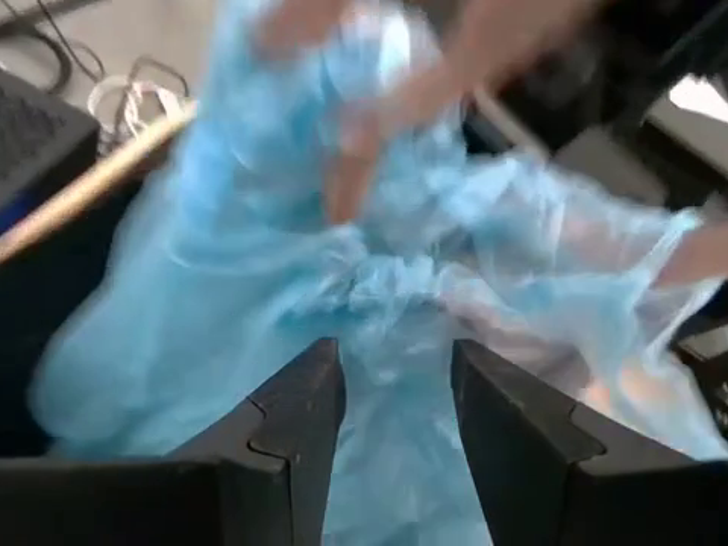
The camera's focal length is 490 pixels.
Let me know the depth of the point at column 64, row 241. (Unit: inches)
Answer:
~6.9 inches.
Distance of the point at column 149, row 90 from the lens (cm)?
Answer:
~149.8 centimetres.
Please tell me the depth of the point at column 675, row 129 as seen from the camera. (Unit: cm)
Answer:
~87.5 centimetres.
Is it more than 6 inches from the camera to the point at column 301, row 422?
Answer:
No.
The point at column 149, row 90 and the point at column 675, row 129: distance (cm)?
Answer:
~139.8 centimetres.
